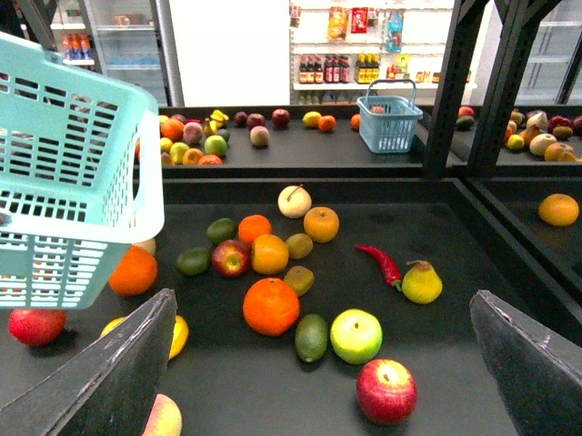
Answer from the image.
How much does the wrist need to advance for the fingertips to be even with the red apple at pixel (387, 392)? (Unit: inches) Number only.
8.7
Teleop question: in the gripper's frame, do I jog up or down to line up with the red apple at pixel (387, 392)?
down
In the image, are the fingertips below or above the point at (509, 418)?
above
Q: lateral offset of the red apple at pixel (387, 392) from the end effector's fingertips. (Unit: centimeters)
right by 11.8
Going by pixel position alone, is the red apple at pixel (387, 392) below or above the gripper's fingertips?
below
